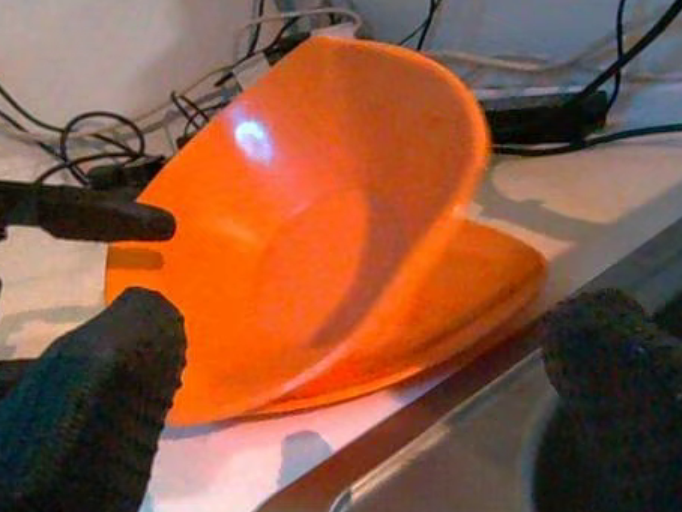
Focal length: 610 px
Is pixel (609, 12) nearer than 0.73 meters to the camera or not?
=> yes
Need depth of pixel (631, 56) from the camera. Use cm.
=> 43.3
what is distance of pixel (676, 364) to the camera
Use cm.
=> 7.4
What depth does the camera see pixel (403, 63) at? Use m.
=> 0.268
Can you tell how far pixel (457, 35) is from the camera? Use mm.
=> 622
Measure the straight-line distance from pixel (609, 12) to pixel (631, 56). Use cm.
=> 7.3
